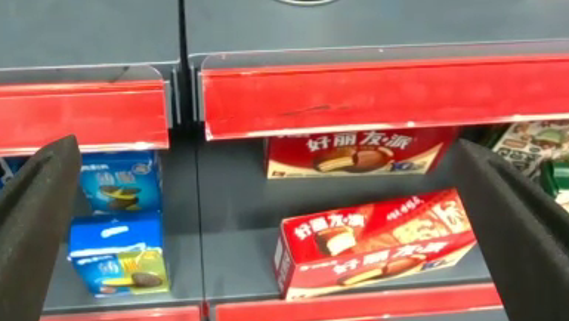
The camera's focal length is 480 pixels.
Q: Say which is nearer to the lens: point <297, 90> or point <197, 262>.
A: point <297, 90>
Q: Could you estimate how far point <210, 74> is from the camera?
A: 27cm
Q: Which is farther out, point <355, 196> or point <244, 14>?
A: point <355, 196>
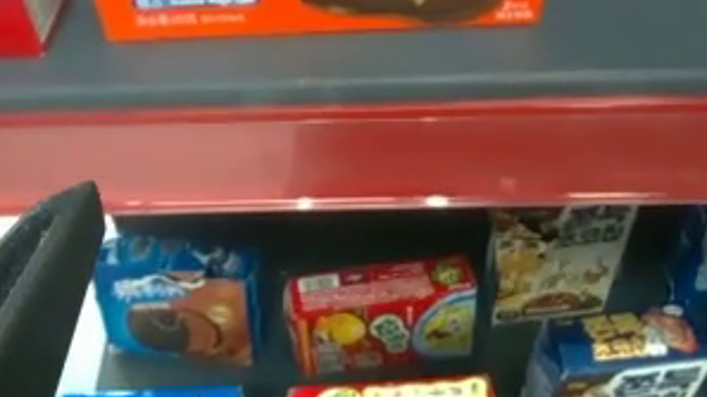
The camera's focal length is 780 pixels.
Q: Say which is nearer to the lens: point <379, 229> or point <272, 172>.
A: point <272, 172>
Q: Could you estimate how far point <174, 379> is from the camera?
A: 63cm
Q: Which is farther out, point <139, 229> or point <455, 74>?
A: point <139, 229>
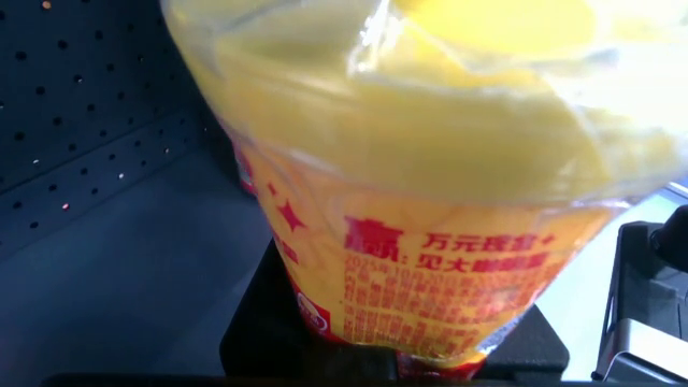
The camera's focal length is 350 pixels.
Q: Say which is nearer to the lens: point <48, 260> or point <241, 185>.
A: point <48, 260>
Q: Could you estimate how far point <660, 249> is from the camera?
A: 49cm
